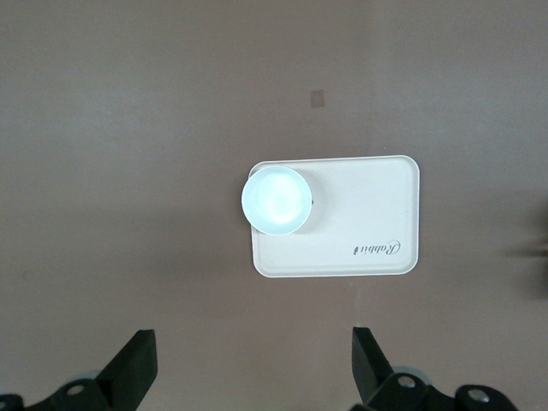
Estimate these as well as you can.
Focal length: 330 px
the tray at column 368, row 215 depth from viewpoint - 60.9 centimeters
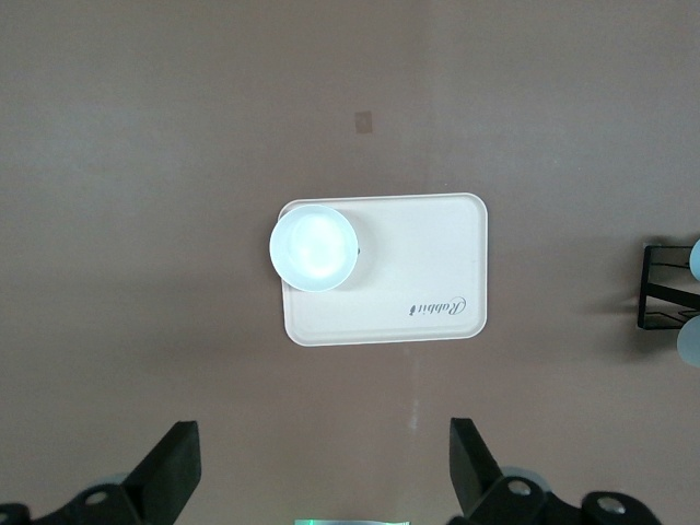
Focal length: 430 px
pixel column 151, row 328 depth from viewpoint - 64.1 centimeters
